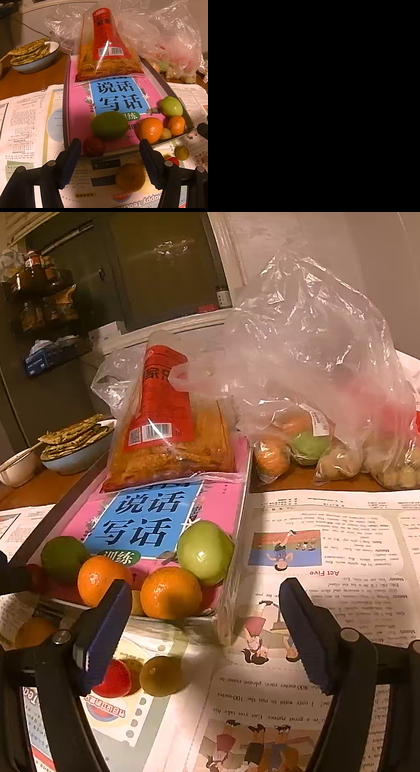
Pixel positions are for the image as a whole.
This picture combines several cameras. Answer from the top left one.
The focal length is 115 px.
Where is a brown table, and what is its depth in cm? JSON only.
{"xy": [20, 78], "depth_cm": 26.4}
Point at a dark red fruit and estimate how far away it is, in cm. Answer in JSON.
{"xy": [94, 146], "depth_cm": 14.0}
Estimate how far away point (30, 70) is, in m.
0.26
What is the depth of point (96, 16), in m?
0.23
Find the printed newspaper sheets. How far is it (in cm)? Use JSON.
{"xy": [20, 125], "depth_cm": 17.7}
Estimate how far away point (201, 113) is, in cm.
26.3
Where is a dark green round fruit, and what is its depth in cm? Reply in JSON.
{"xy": [109, 125], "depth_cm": 15.4}
